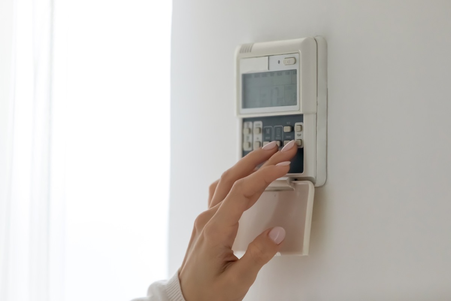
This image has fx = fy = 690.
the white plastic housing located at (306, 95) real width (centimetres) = 8
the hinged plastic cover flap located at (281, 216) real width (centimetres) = 8
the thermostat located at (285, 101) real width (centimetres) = 8
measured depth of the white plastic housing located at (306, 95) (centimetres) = 57
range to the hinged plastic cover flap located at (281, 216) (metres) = 0.58
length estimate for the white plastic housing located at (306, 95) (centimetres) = 13
